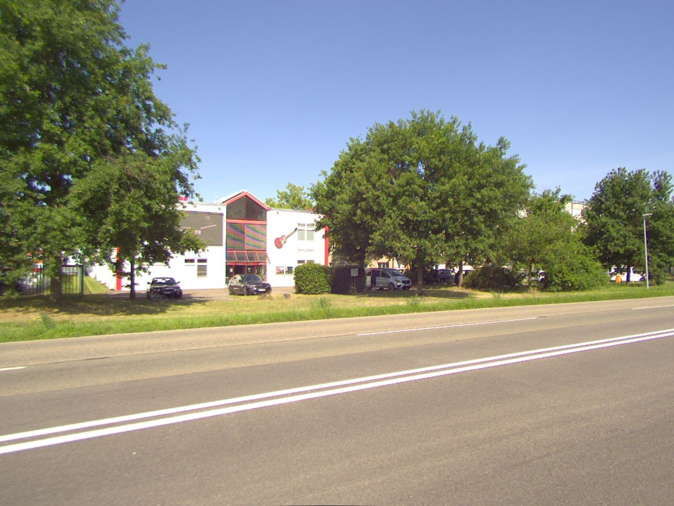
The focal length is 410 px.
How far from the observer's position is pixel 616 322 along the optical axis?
10.2m

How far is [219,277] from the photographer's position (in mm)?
38415

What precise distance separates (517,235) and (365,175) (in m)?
13.3

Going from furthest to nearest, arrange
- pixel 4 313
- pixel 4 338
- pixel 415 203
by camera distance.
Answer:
1. pixel 415 203
2. pixel 4 313
3. pixel 4 338

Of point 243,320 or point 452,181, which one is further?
point 452,181

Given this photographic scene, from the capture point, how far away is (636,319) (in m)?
10.7

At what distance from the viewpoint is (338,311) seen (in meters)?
12.6

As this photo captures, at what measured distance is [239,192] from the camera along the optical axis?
133 ft

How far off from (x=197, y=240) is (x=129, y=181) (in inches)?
328

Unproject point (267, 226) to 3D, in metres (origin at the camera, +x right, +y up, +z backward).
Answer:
(-6.96, 2.60, -41.57)

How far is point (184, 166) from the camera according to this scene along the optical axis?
51.1 ft

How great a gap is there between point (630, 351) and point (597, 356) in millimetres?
896

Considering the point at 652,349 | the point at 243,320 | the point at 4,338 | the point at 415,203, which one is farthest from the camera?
the point at 415,203

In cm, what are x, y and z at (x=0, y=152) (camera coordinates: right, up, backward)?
(-1102, 316, -1341)

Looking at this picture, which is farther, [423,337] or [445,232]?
[445,232]

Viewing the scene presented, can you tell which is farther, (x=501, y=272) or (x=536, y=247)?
(x=501, y=272)

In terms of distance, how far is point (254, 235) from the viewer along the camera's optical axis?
41483mm

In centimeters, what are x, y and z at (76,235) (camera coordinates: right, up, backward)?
(-848, 56, -1337)

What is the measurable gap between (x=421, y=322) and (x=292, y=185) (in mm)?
56133

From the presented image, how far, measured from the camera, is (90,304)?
16948mm

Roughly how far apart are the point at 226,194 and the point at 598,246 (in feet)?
118

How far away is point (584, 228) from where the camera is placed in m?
40.1

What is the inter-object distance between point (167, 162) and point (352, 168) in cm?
1249
